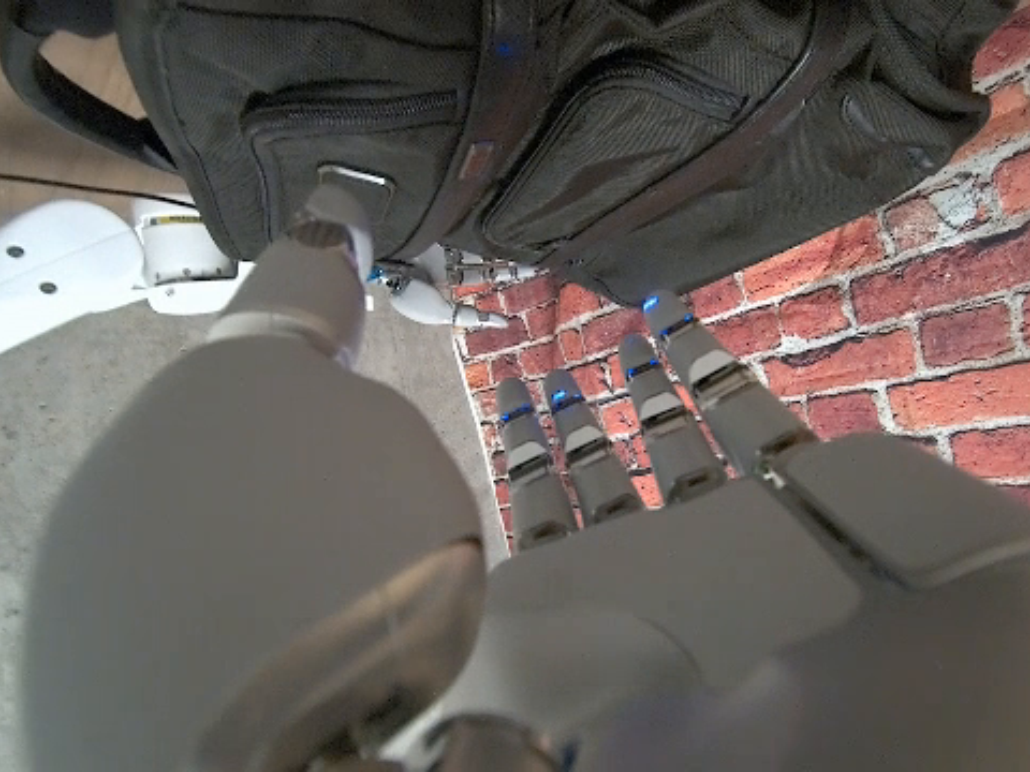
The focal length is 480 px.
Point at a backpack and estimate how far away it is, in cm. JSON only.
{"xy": [623, 142], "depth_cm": 25.5}
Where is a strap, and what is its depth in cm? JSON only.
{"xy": [509, 84], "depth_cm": 17.3}
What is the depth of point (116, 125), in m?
0.262
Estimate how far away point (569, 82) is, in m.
0.235
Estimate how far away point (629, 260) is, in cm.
42.8
